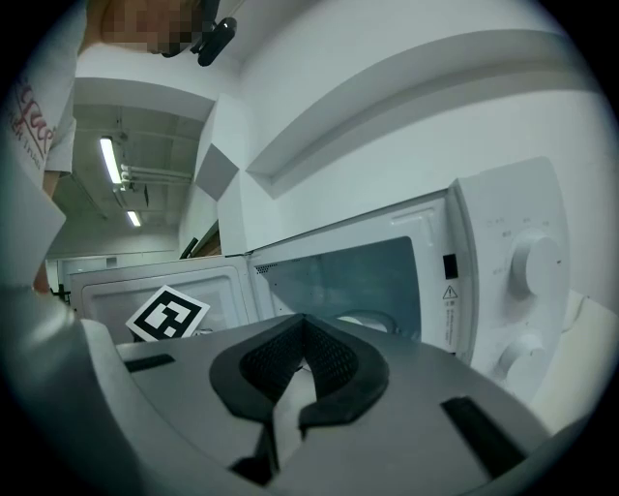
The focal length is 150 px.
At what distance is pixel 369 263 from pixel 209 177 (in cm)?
98.3

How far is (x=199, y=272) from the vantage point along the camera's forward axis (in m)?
0.223

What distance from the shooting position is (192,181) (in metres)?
2.125

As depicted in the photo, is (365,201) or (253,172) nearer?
(365,201)

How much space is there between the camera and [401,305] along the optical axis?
1.080 feet

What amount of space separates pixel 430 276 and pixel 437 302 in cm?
2.7

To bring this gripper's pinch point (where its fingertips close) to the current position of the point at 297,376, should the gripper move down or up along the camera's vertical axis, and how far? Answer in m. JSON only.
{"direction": "down", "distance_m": 0.193}

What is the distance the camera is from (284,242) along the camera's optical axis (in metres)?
0.227

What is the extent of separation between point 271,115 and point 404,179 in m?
0.619

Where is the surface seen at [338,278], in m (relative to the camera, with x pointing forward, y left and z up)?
(0.470, -0.100, -0.111)

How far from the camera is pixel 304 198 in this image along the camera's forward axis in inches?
25.59

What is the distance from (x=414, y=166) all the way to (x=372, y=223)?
0.402 metres

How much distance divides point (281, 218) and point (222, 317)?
22.96 inches

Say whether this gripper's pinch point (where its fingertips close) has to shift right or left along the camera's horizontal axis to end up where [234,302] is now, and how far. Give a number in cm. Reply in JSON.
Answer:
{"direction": "left", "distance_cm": 13.6}

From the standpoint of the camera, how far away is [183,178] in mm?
2270

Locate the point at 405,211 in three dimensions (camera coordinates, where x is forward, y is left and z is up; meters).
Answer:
(0.122, -0.093, 0.031)

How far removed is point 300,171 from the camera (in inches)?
25.80

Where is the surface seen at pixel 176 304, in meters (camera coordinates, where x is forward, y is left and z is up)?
(0.110, 0.129, -0.059)

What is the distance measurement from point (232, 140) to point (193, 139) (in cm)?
213.4

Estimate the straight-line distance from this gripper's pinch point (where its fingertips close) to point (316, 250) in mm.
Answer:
98

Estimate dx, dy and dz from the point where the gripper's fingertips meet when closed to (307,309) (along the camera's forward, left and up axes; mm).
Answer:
(305, -6, -138)

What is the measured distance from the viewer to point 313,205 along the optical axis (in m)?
0.617

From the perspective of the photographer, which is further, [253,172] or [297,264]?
[253,172]

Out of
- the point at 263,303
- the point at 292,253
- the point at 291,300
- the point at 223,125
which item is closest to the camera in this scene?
the point at 292,253

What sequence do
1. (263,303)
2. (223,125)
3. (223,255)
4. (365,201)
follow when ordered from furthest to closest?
(223,125)
(365,201)
(263,303)
(223,255)

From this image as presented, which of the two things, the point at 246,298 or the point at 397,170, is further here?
the point at 397,170

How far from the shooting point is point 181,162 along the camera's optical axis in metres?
2.056
